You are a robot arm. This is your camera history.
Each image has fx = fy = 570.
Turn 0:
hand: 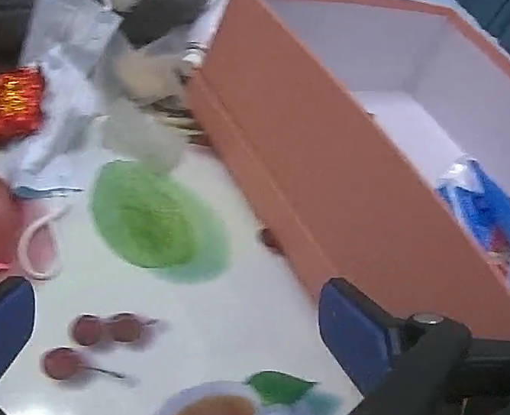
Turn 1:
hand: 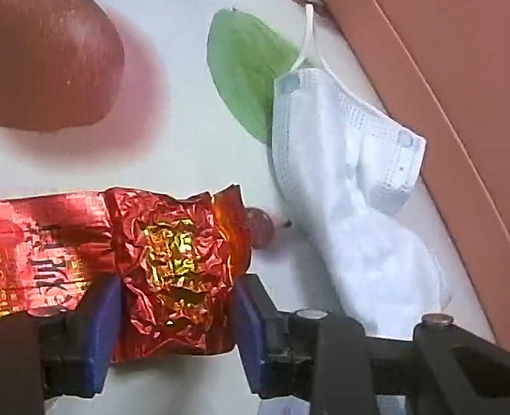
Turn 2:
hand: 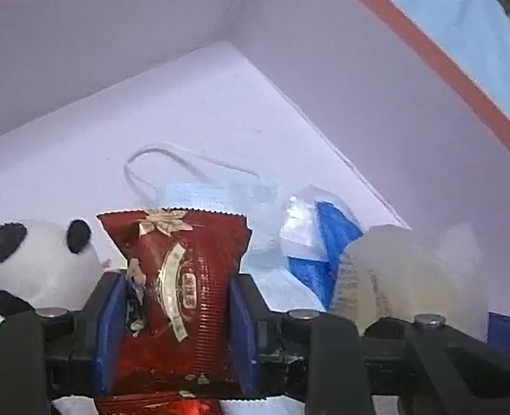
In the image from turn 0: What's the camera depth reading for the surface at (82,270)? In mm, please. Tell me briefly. Estimated at 318 mm.
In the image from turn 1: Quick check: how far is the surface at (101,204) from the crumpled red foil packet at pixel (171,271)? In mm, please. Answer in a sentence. That's roughly 30 mm.
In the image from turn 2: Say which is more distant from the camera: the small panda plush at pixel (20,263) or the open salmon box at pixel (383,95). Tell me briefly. The open salmon box, by depth.
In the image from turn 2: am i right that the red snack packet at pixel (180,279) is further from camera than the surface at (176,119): no
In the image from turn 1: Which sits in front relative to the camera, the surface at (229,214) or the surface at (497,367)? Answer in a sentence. The surface at (497,367) is nearer the lens.
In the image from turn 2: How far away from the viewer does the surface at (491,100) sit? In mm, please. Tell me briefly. 294 mm, roughly.
